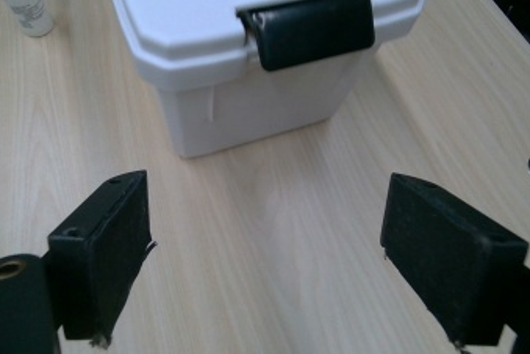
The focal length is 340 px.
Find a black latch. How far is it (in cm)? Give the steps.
Pixel: (311, 28)
Edge pixels: (303, 0), (314, 60)
Apparent size = √((314 − 303)² + (60 − 0)²) = 61 px
Real size ≈ 2.9 cm
Depth = focal length × real size / apparent size = 340 × 2.9 / 61 = 16.2 cm
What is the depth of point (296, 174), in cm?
29.9
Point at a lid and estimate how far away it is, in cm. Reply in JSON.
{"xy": [193, 47], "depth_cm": 16.5}
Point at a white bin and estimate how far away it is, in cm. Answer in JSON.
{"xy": [232, 104], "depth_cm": 22.5}
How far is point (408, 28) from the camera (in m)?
0.200
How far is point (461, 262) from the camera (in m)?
0.069
